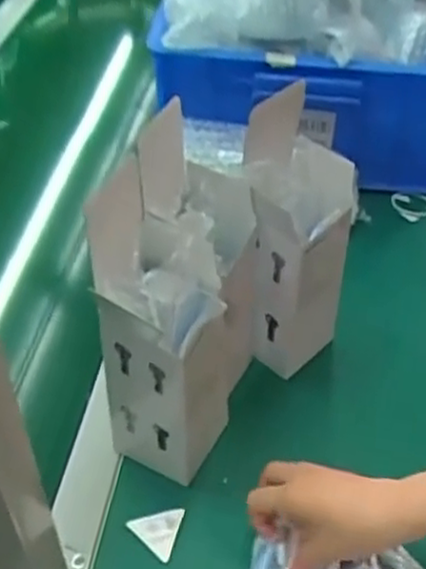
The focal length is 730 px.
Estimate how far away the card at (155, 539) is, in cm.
55.8
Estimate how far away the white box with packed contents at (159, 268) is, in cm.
55.8
